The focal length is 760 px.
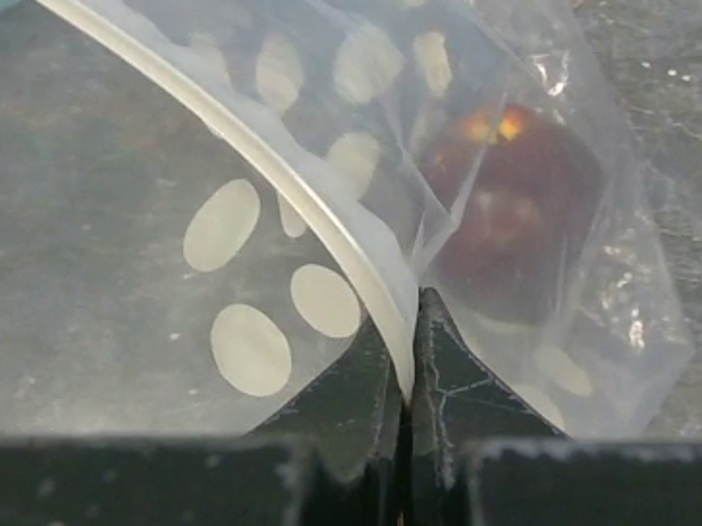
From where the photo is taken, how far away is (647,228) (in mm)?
344

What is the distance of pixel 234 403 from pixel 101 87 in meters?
0.15

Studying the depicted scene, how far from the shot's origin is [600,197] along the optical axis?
342mm

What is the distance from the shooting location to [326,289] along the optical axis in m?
0.33

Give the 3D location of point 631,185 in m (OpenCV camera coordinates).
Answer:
(0.133, -0.036, 0.344)

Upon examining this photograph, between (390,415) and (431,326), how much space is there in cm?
3.4

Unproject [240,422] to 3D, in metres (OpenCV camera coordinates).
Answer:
(-0.048, 0.070, 0.342)

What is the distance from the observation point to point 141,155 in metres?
0.35

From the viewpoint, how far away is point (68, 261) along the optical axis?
0.34 m

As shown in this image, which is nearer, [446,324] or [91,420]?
[446,324]

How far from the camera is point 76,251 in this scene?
13.58 inches

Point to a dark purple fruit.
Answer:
[504, 209]

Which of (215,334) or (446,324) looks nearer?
(446,324)

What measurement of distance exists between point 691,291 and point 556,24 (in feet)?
0.47

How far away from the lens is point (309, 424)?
0.279 feet

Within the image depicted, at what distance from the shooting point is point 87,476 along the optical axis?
1.39 inches

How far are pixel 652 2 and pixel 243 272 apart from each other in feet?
0.77
